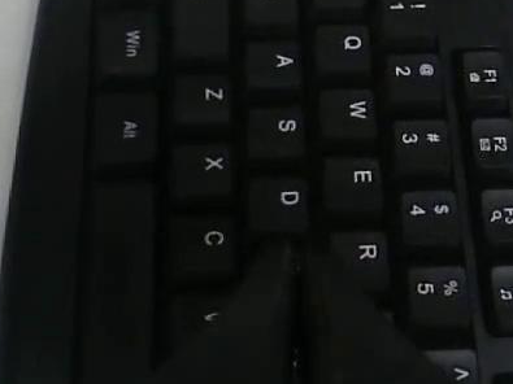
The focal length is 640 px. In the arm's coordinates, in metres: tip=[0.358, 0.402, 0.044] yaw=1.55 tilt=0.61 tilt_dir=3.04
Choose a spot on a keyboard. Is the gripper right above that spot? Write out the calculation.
Keyboard: at (324, 84)
Where the gripper would land: (285, 320)
Gap right in the image ≈ 0.010 m
Gap up in the image ≈ 0.061 m
Image right, in the arm's axes = (cos(yaw), sin(yaw)) = (cos(1.55), sin(1.55)) = (0.021, 1.000)
Image up, in the arm's axes = (-sin(yaw), cos(yaw)) = (-1.000, 0.021)
Move = gap right × image right + gap up × image up = 0.010 × (0.021, 1.000) + 0.061 × (-1.000, 0.021) = (-0.061, 0.011) m
Target = tip + move = (0.358, 0.402) + (-0.061, 0.011) = (0.297, 0.413) m
Length of the move = √((-0.061)² + 0.011²) = 0.062 m
Lined up (within 0.02 m)? 0.062 ≥ 0.02, so no
